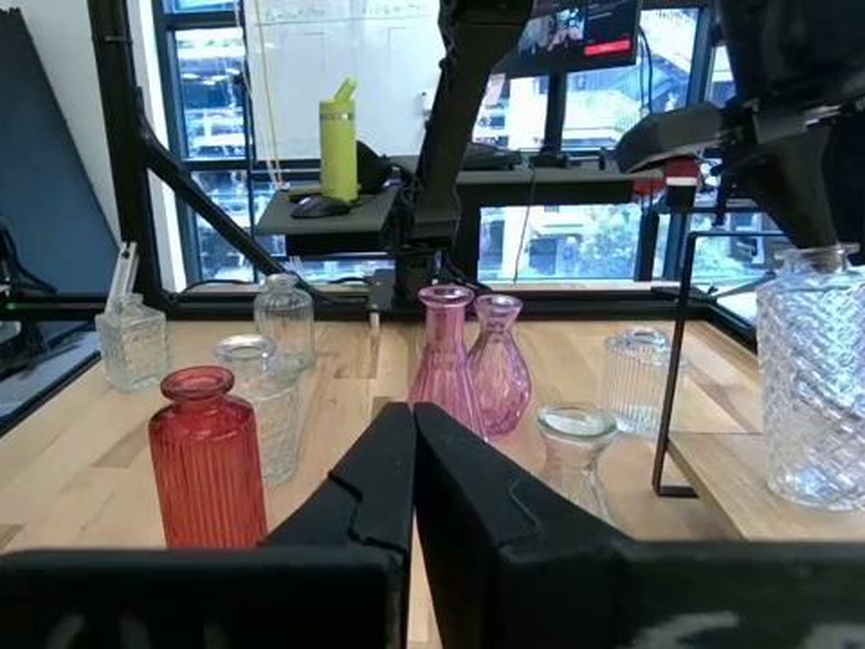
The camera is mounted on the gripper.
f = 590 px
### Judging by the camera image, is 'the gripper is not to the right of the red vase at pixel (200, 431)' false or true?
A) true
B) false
B) false

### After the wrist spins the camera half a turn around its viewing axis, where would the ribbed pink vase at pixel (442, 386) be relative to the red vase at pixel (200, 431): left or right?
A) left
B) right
A) left

